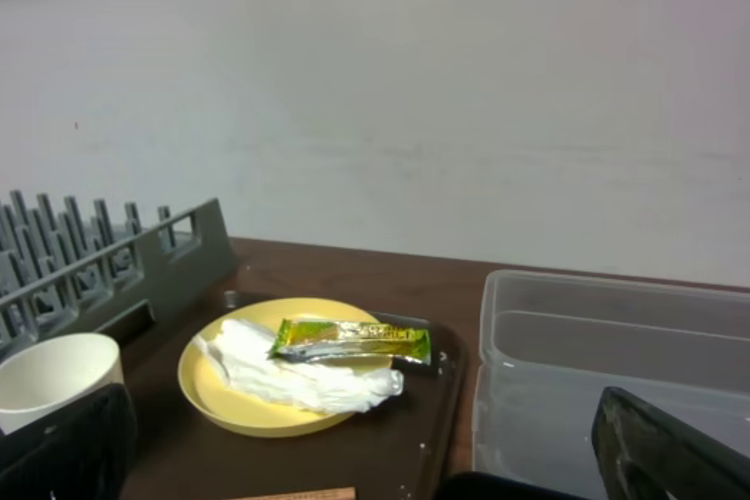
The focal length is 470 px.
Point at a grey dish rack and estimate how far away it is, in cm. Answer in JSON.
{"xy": [19, 249], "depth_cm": 60.1}
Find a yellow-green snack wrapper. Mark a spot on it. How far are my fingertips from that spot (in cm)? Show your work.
Where the fingertips would meet: at (356, 427), depth ≈ 9.5 cm
Yellow-green snack wrapper: at (312, 339), depth ≈ 39.8 cm
Forward = object depth − fingertip depth = 39.8 − 9.5 = 30.3 cm
Right of the fingertips ≈ -3.8 cm
Down from the fingertips ≈ 3.6 cm
Straight-line distance = √(forward² + right² + down²) = √(30.3² + (-3.8)² + 3.6²) = 30.7 cm
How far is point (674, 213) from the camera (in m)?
0.531
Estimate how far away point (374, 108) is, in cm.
58.6
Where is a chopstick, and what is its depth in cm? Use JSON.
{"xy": [331, 496], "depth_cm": 29.7}
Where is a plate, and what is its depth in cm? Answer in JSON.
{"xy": [249, 415], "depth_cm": 36.4}
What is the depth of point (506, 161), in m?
0.563
